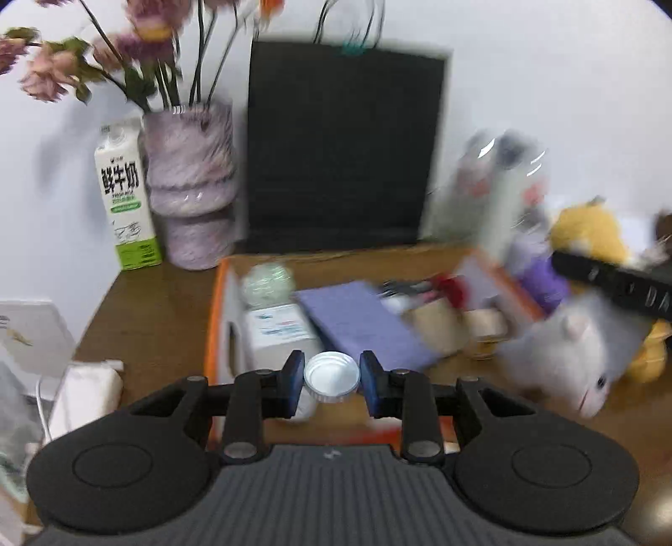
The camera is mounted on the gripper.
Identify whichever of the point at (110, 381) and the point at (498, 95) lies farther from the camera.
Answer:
the point at (498, 95)
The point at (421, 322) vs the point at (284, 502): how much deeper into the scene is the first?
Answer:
about 29.4 centimetres
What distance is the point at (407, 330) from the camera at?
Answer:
about 33.0 centimetres
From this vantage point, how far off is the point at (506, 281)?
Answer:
about 34.4 centimetres
